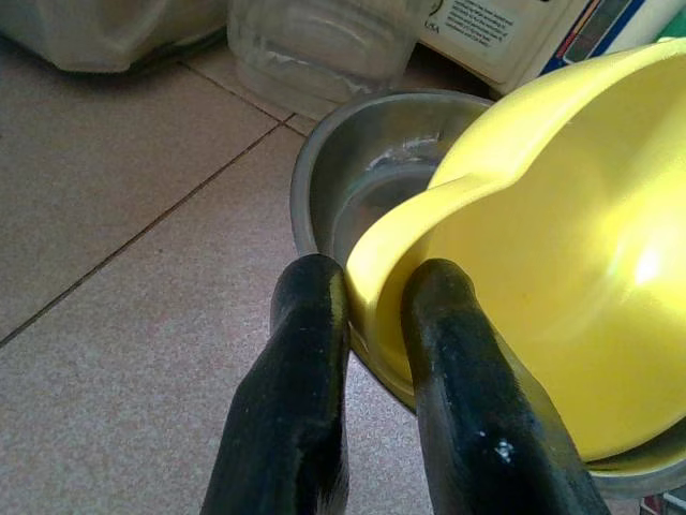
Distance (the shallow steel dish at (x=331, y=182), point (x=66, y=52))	11 centimetres
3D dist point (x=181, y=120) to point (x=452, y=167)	13 centimetres
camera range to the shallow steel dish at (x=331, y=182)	18 centimetres
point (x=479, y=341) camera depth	7 centimetres
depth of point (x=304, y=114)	21 centimetres
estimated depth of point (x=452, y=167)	11 centimetres
